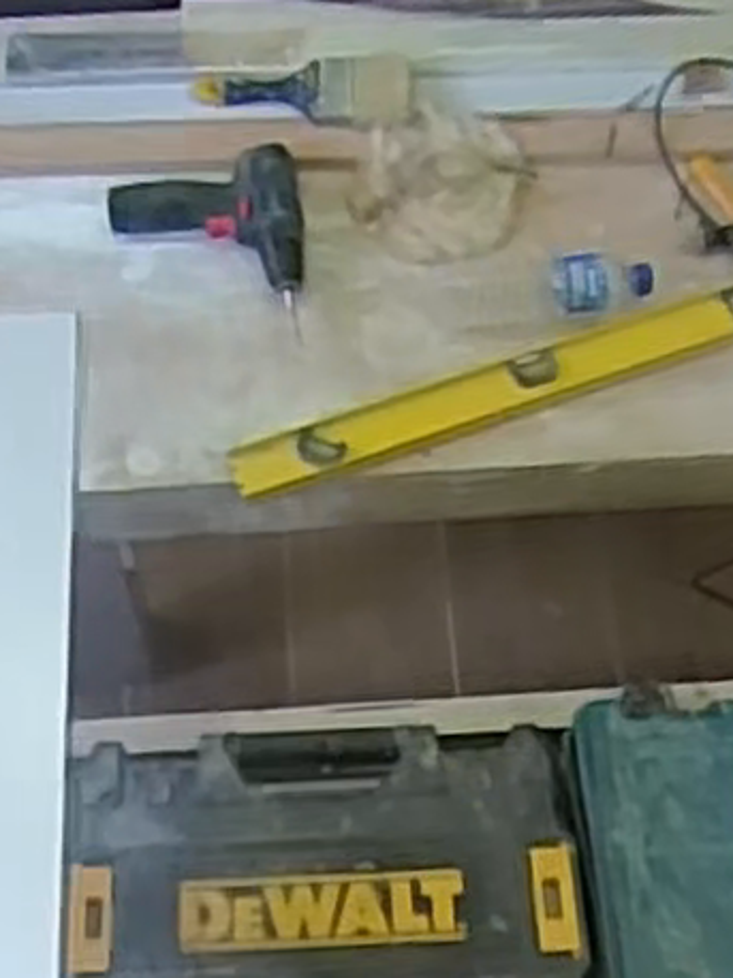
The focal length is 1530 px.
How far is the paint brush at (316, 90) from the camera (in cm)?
159.2
